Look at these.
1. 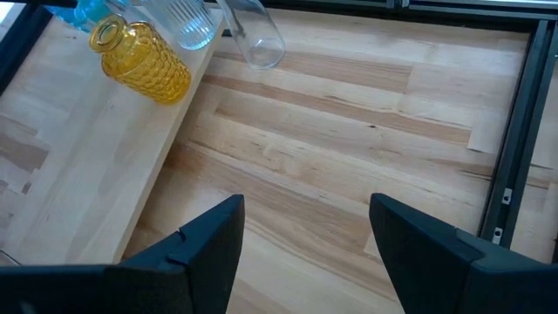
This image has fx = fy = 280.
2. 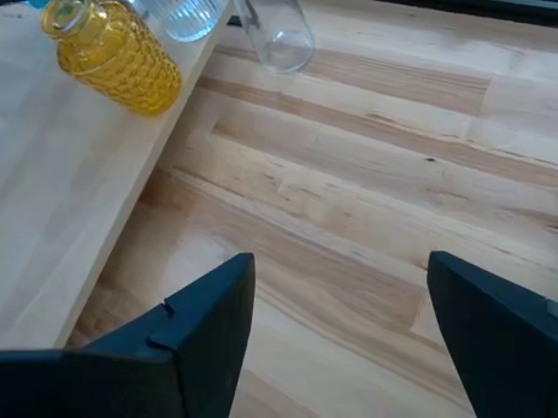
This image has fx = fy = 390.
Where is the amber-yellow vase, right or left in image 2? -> Left.
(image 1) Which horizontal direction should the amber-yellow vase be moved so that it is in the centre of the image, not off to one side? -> Right.
